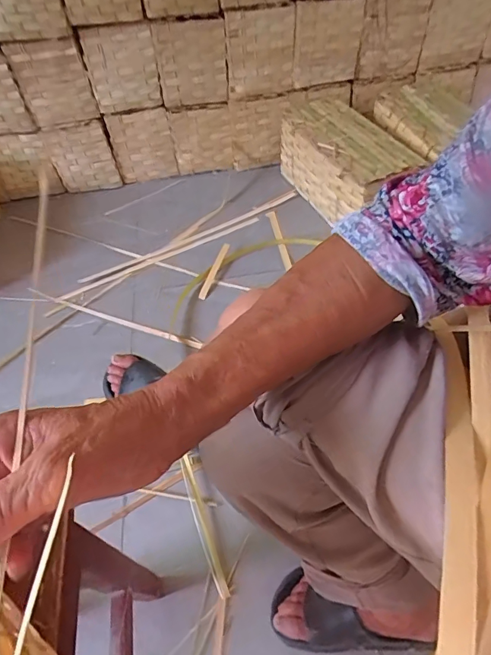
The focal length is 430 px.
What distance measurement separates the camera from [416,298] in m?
0.287

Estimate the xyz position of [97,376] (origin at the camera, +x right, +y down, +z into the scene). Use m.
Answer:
(-0.323, 0.107, 0.946)

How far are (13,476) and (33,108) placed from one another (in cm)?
133.5

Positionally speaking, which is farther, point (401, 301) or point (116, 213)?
point (116, 213)

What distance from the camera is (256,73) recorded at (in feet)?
3.755

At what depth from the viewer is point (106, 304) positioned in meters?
1.064

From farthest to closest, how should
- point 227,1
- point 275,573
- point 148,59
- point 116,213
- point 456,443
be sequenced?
1. point 116,213
2. point 148,59
3. point 227,1
4. point 275,573
5. point 456,443

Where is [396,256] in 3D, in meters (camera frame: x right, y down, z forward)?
(0.097, -0.045, 0.277)

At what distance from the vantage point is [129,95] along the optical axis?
3.944ft

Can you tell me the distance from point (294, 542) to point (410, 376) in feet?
0.755

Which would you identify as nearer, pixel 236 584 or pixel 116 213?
pixel 236 584

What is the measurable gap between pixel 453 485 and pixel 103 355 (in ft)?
2.780

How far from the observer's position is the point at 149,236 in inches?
47.91

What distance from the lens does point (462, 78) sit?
1234 millimetres

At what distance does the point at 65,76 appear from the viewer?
116.6 centimetres

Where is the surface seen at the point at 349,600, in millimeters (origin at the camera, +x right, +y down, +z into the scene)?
(129, 338, 543)

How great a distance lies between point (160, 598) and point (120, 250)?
854 mm

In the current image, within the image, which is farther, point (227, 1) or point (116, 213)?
point (116, 213)

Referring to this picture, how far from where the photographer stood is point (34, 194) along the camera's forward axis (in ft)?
4.554

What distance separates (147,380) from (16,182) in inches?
39.48

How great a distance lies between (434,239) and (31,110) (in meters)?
1.341

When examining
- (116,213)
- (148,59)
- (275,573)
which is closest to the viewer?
(275,573)

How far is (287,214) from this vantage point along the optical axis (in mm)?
1198
